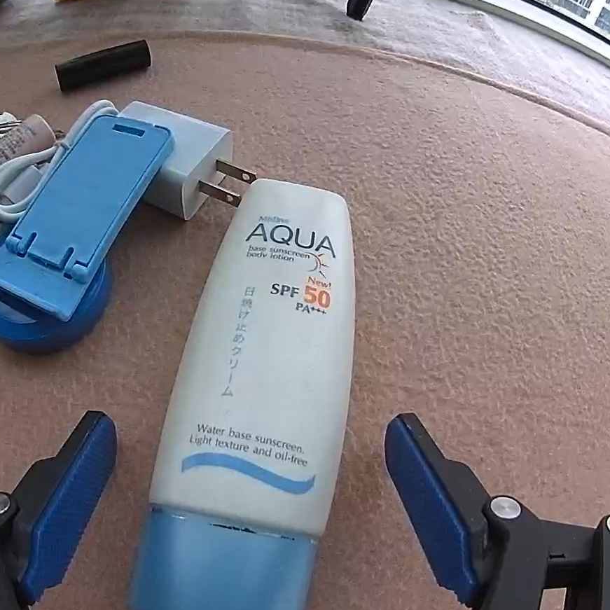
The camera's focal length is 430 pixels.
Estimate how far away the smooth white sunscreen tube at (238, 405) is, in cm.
10.9
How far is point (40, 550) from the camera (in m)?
0.063
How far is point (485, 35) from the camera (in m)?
0.292
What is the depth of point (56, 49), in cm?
22.4
